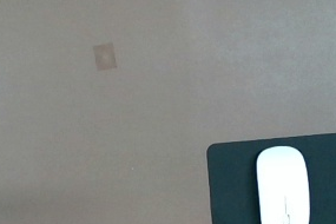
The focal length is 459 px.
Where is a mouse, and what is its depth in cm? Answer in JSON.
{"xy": [281, 195], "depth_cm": 53.7}
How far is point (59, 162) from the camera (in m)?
0.557
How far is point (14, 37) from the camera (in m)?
0.542
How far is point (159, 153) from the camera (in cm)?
55.1
